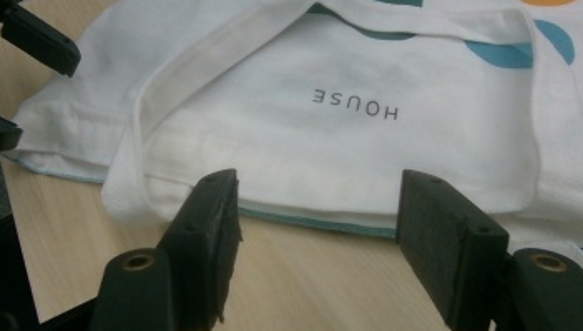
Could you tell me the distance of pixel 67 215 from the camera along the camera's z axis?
192mm

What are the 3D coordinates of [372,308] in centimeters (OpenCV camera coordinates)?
(3.5, 6.1, 15.5)

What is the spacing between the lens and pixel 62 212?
0.194 meters

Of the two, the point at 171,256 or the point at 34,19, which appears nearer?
the point at 171,256

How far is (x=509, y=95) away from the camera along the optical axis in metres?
0.210

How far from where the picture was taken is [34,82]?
10.19 inches

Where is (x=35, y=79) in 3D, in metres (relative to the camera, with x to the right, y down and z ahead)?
(-0.188, -0.064, 0.261)

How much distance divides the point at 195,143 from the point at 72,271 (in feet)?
0.286

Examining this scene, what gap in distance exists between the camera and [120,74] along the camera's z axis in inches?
8.95

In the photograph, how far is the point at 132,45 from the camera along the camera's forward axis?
0.235 m

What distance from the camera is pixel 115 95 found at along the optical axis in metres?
0.219

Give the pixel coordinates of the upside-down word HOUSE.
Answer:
[354, 103]

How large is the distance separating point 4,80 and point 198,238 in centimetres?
28.7

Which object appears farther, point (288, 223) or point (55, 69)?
point (55, 69)

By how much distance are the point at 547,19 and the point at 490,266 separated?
0.263 m

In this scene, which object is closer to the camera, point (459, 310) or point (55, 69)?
point (459, 310)

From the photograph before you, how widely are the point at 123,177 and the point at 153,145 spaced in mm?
33

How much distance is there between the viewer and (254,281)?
0.541 ft
